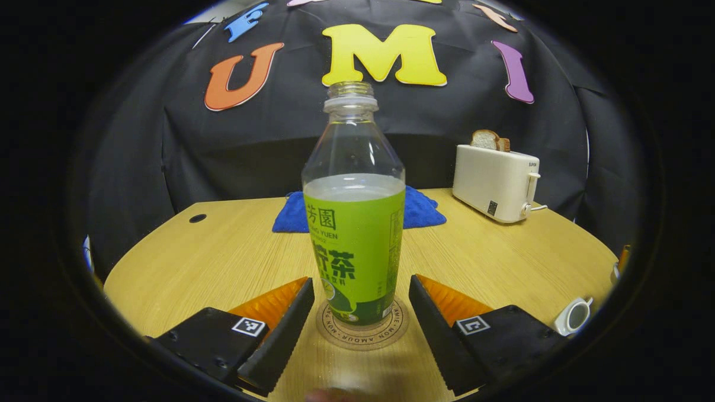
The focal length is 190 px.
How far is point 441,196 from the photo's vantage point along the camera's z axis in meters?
0.444

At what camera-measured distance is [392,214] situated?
9.3 cm

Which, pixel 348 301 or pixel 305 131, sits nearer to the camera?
pixel 348 301

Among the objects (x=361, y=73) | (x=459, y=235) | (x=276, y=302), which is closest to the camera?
(x=276, y=302)

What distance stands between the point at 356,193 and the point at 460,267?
0.200m

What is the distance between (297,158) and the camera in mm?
447

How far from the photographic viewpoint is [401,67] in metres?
0.366

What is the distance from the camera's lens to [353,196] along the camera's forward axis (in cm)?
8.5

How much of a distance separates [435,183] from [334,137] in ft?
1.523

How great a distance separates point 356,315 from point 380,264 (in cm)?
5.8

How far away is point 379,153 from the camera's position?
0.297 feet

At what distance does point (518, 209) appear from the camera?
0.259m

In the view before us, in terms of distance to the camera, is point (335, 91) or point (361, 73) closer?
point (335, 91)

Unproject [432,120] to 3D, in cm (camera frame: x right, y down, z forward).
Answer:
(19.1, -23.7, 41.4)

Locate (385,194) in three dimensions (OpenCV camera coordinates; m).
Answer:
(0.014, -0.004, 0.088)

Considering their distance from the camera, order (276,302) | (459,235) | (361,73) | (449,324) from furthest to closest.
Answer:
(361,73)
(459,235)
(276,302)
(449,324)

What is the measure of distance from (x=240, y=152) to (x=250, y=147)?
38 mm

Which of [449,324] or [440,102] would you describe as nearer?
[449,324]

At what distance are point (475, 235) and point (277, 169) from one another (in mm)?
480

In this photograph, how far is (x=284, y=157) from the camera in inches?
17.52

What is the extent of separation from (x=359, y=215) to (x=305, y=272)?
166mm

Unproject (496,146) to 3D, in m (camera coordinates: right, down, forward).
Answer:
(0.291, -0.132, 0.299)

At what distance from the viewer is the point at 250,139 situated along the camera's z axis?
0.419m
